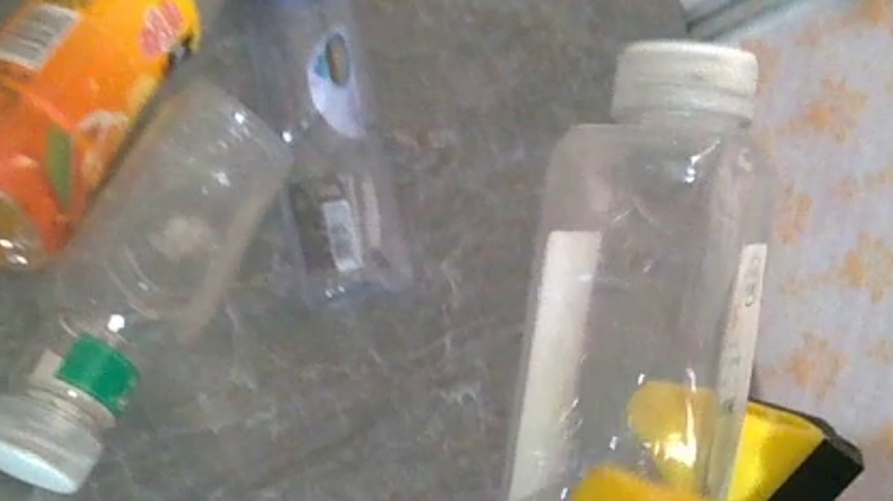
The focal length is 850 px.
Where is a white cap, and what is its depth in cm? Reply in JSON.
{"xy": [701, 76], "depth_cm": 22.7}
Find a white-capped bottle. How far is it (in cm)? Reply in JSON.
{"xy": [643, 307], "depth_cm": 22.3}
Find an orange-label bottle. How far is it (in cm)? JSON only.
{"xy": [35, 114], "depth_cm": 28.0}
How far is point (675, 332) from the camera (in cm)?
22.1
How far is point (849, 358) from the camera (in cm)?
70.6
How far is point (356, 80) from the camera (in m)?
0.416
